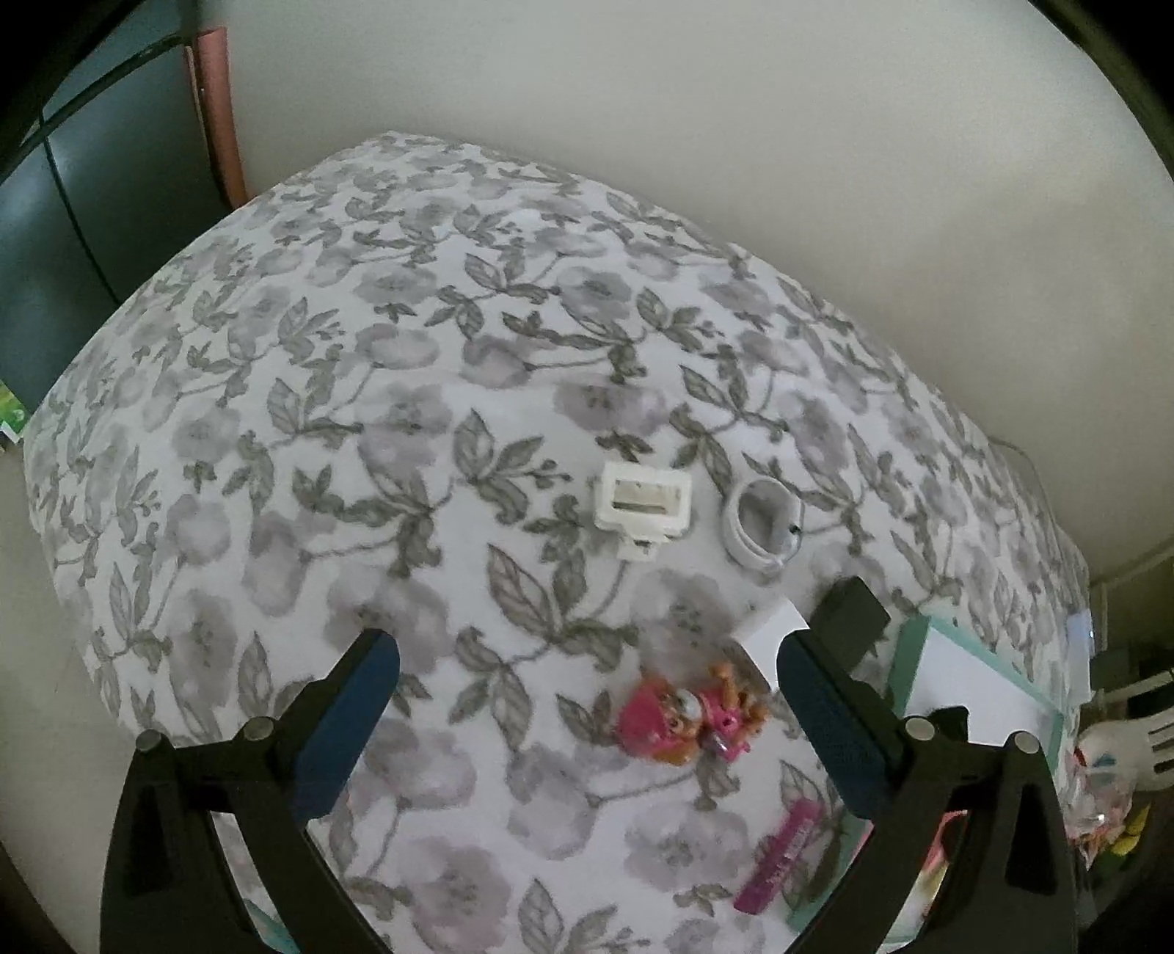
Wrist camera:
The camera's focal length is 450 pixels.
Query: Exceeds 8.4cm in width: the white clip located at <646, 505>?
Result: no
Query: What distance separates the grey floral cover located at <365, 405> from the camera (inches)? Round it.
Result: 11
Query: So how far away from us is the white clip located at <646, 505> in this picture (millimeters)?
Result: 245
